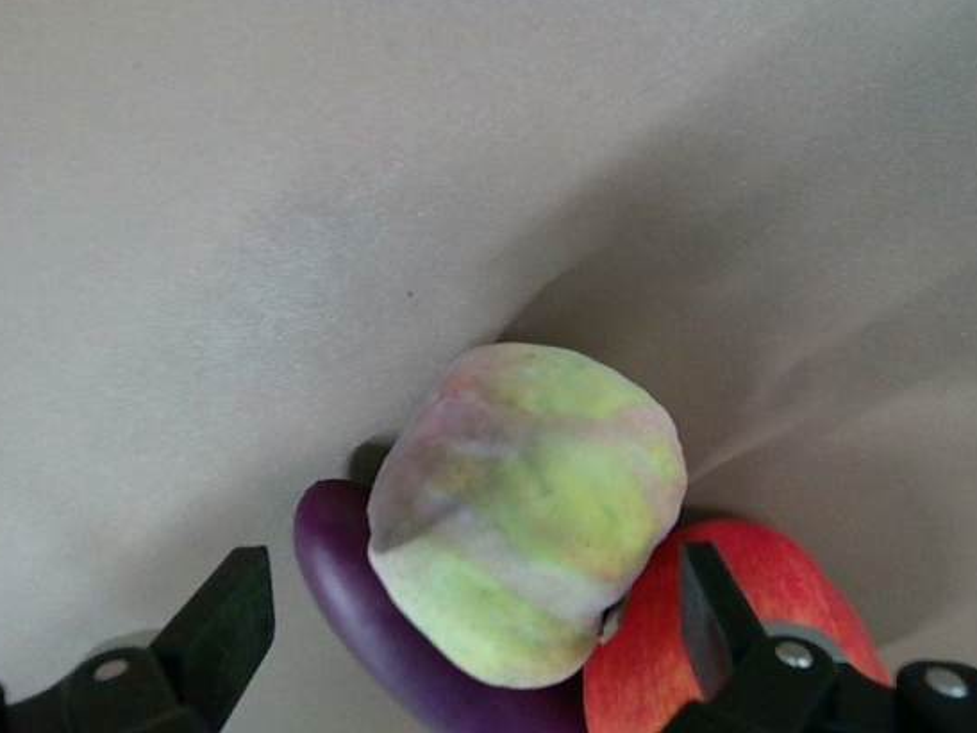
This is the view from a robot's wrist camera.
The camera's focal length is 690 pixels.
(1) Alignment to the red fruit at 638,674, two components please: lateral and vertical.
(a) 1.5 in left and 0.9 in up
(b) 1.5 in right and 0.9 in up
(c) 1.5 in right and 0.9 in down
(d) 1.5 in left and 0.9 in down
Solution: c
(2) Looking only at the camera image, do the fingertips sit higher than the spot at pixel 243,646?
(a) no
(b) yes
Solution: b
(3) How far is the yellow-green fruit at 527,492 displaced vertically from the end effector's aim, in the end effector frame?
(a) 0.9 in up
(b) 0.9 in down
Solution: a
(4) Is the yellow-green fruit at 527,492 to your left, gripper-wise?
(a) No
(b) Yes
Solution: a
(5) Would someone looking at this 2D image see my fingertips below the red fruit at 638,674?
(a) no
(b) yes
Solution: a
